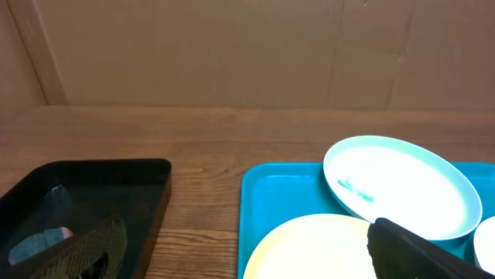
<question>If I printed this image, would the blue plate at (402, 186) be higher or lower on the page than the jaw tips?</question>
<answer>higher</answer>
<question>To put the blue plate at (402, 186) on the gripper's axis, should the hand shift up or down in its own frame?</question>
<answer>down</answer>
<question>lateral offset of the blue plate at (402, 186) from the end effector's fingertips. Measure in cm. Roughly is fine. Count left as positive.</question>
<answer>-22</answer>
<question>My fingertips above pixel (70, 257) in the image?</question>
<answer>yes</answer>
